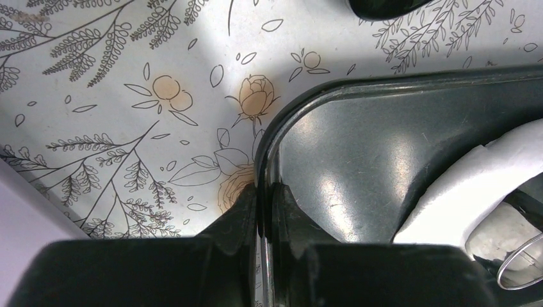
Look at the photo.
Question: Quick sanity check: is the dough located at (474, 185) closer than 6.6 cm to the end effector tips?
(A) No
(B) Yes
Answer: (A)

